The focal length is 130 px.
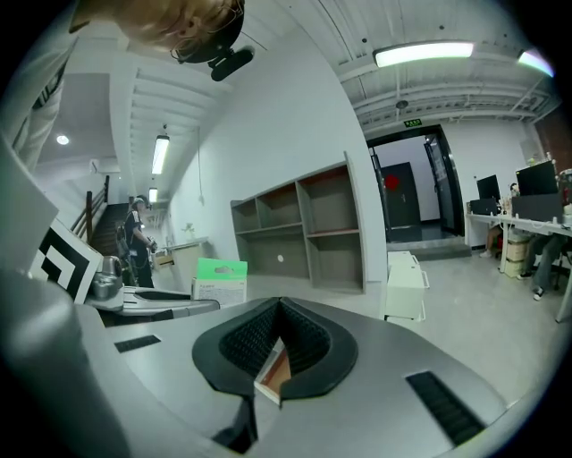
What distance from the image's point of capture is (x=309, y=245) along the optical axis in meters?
0.664

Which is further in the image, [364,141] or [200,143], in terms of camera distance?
[200,143]

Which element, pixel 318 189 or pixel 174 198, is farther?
pixel 174 198

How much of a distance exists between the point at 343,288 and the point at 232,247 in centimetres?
106.9

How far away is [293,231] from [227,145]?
1.120 metres

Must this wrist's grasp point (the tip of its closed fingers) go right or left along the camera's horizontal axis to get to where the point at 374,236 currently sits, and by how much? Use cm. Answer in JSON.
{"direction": "right", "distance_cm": 43.0}

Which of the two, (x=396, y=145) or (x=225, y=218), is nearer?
(x=225, y=218)

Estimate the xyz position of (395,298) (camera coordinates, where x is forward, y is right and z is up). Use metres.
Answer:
(0.713, 0.758, -0.471)

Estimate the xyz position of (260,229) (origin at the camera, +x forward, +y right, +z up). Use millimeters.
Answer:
(828, -150, 0)

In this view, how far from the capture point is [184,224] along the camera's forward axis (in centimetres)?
236.2

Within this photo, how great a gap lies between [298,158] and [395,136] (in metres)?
3.088

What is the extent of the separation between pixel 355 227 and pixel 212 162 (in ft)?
5.369

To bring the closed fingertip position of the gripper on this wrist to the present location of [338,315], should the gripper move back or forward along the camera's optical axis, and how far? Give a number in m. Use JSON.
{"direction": "back", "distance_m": 0.031}

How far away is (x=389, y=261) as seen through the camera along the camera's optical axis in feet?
3.693

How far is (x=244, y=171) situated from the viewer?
1052 mm

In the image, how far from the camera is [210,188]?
1471 millimetres

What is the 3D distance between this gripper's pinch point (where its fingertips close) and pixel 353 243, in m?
0.622

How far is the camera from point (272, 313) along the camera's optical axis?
0.094m

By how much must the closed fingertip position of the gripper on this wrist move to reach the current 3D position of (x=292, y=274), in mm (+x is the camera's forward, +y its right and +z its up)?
(771, 61, -246)

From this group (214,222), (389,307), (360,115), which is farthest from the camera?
(360,115)

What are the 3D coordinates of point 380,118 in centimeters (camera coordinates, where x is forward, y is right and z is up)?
(187.3, 187.4, 217.5)

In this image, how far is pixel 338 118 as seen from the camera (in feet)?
1.882

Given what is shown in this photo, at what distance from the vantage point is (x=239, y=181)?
1.112 meters

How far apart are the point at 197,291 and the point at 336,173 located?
0.661 m

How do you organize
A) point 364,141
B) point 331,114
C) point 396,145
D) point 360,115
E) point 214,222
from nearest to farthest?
point 364,141 < point 331,114 < point 214,222 < point 360,115 < point 396,145

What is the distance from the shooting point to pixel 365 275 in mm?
498

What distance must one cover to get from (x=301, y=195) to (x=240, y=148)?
0.817 m
